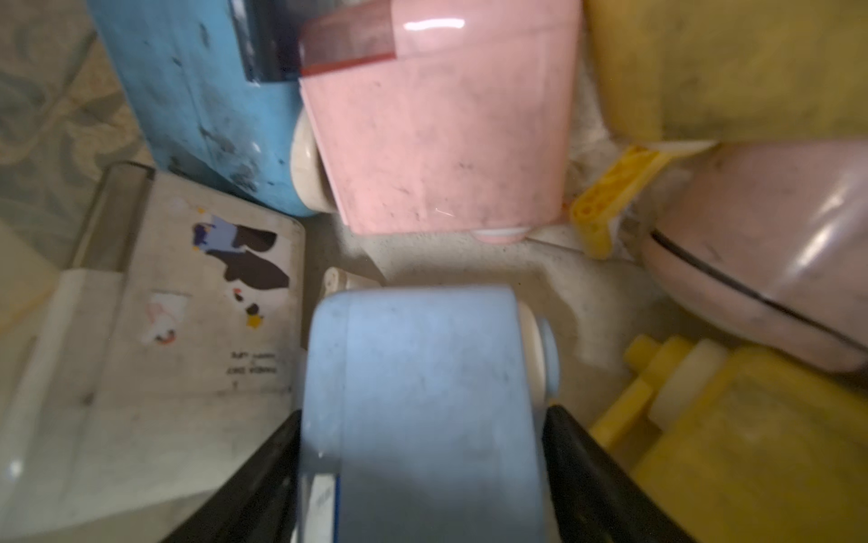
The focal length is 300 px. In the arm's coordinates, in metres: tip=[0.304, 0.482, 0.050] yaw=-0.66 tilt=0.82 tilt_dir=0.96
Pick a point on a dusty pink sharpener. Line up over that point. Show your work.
Dusty pink sharpener: pixel (760, 254)
Going straight down, the gripper lands at: (425, 433)
Error right in the image ~ 0.093 m
Error up in the image ~ 0.045 m
Image right, in the arm's axes = (cos(yaw), sin(yaw)) = (cos(-0.66), sin(-0.66)) = (0.790, -0.613)
Image up, in the arm's axes = (-sin(yaw), cos(yaw)) = (0.613, 0.790)
Move = error right * image right + error up * image up = 0.093 * (0.790, -0.613) + 0.045 * (0.613, 0.790) = (0.101, -0.021) m
Target = tip + move = (0.304, 0.482) + (0.101, -0.021) = (0.405, 0.461) m
Distance to move = sqrt(0.101**2 + (-0.021)**2) = 0.103 m
Already lined up (within 0.02 m)? 0.103 >= 0.02, so no
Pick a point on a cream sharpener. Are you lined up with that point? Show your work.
Cream sharpener: pixel (188, 306)
Going straight down, the gripper lands at: (425, 433)
Error right in the image ~ -0.069 m
Error up in the image ~ 0.033 m
Image right, in the arm's axes = (cos(yaw), sin(yaw)) = (cos(-0.66), sin(-0.66)) = (0.790, -0.613)
Image up, in the arm's axes = (-sin(yaw), cos(yaw)) = (0.613, 0.790)
Move = error right * image right + error up * image up = -0.069 * (0.790, -0.613) + 0.033 * (0.613, 0.790) = (-0.034, 0.068) m
Target = tip + move = (0.304, 0.482) + (-0.034, 0.068) = (0.270, 0.550) m
Distance to move = sqrt((-0.034)**2 + 0.068**2) = 0.076 m
Lined up (within 0.02 m)? 0.076 >= 0.02, so no
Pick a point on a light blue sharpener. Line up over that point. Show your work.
Light blue sharpener: pixel (423, 376)
Going straight down, the gripper lands at: (425, 433)
Error right in the image ~ 0.001 m
Error up in the image ~ 0.015 m
Image right, in the arm's axes = (cos(yaw), sin(yaw)) = (cos(-0.66), sin(-0.66)) = (0.790, -0.613)
Image up, in the arm's axes = (-sin(yaw), cos(yaw)) = (0.613, 0.790)
Move = error right * image right + error up * image up = 0.001 * (0.790, -0.613) + 0.015 * (0.613, 0.790) = (0.010, 0.011) m
Target = tip + move = (0.304, 0.482) + (0.010, 0.011) = (0.314, 0.493) m
Distance to move = sqrt(0.010**2 + 0.011**2) = 0.015 m
Already lined up (within 0.02 m)? 0.015 < 0.02, so yes
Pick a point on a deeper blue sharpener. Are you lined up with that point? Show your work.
Deeper blue sharpener: pixel (202, 102)
Going straight down, the gripper lands at: (425, 433)
Error right in the image ~ -0.069 m
Error up in the image ~ 0.091 m
Image right, in the arm's axes = (cos(yaw), sin(yaw)) = (cos(-0.66), sin(-0.66)) = (0.790, -0.613)
Image up, in the arm's axes = (-sin(yaw), cos(yaw)) = (0.613, 0.790)
Move = error right * image right + error up * image up = -0.069 * (0.790, -0.613) + 0.091 * (0.613, 0.790) = (0.001, 0.114) m
Target = tip + move = (0.304, 0.482) + (0.001, 0.114) = (0.305, 0.596) m
Distance to move = sqrt(0.001**2 + 0.114**2) = 0.114 m
Lined up (within 0.02 m)? 0.114 >= 0.02, so no
